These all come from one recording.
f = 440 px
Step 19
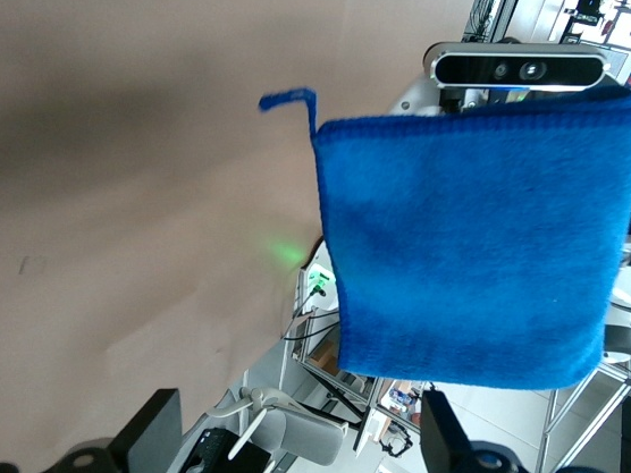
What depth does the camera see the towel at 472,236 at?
20.2cm
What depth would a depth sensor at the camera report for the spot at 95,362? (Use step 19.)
58.2cm
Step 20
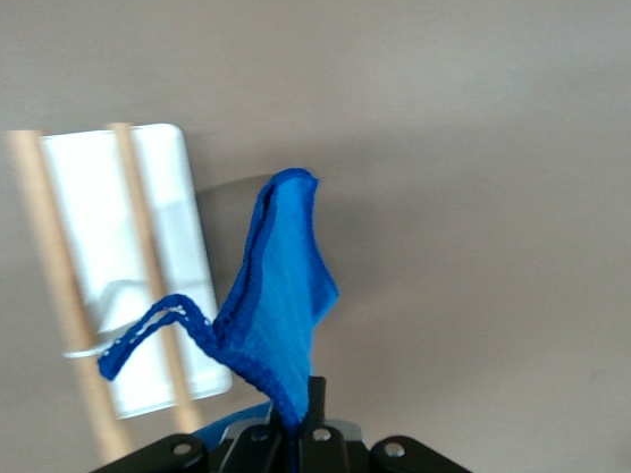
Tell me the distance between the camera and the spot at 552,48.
45.2cm
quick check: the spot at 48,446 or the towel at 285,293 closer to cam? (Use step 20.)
the towel at 285,293
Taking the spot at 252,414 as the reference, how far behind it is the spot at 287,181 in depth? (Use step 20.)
4.1cm
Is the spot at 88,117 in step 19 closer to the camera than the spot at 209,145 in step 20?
no
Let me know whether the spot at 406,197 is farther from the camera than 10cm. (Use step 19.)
yes
